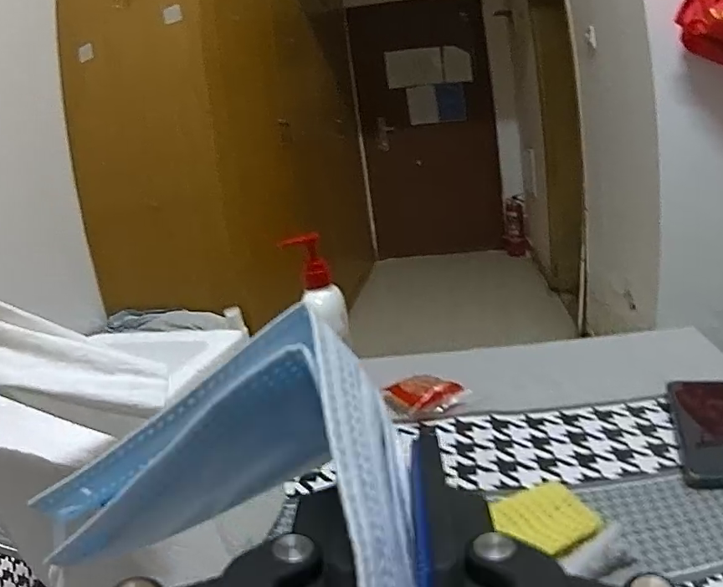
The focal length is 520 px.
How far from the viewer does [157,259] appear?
1.640 metres

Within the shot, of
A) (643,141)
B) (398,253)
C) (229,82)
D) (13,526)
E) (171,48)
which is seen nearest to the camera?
(13,526)

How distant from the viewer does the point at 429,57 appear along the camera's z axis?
3.596 m

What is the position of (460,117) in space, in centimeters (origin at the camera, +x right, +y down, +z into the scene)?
(74.2, -135.0, 370.7)

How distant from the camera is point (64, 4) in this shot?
4.562ft

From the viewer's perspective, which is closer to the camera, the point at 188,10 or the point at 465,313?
the point at 188,10

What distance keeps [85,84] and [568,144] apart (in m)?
2.362

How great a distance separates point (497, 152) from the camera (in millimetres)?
3745

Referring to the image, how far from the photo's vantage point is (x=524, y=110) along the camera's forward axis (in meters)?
3.240

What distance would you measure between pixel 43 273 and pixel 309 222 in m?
1.304

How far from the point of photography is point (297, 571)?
7.2cm

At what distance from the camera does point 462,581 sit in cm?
6.9

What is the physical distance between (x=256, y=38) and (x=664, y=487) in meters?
1.989

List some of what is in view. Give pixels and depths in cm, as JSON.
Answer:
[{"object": "red packet", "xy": [423, 395], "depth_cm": 51.8}, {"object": "yellow sponge", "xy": [545, 512], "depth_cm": 33.4}, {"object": "white foam box", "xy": [53, 445], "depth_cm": 24.0}, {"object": "black phone", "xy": [715, 431], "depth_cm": 37.4}]

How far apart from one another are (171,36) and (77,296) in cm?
92.3

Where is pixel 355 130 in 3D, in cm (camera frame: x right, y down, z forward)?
(-5.6, -124.3, 376.8)

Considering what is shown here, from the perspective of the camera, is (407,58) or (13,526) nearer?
(13,526)

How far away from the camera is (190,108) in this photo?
4.774 ft
